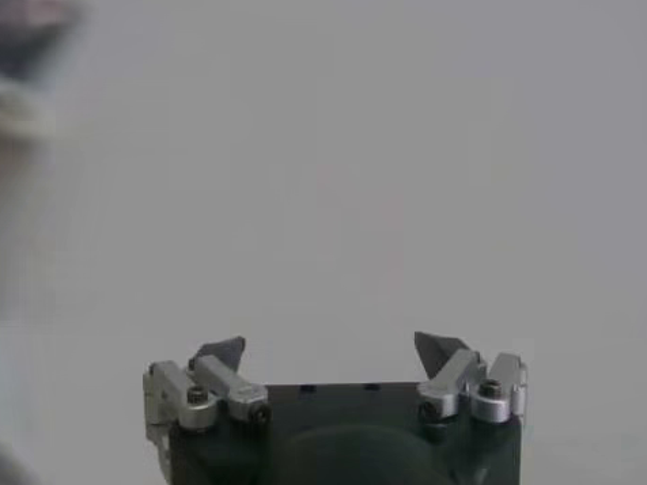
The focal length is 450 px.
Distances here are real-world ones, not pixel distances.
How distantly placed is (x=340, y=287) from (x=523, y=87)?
232 mm

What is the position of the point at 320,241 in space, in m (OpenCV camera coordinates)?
(-0.003, -0.001, 0.406)

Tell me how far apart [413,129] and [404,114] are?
0.02 meters

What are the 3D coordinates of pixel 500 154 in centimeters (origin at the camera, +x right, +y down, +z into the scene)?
(14.9, -7.4, 37.2)

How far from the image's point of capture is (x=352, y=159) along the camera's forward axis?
412 millimetres

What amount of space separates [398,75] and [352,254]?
17.5 centimetres

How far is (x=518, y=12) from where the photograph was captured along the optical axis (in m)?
0.39

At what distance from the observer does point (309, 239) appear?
40.7cm

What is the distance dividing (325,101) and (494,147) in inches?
6.34

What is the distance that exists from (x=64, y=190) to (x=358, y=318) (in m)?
0.35

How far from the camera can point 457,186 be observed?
0.38 meters

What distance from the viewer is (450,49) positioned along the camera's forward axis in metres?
0.41

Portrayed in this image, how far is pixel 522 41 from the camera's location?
0.39 m

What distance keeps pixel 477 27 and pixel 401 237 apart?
0.20m

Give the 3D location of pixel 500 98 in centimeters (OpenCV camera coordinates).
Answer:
(15.2, -12.3, 37.9)

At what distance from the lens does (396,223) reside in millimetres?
388

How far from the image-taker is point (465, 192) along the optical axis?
37.2cm

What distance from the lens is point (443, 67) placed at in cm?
40.7
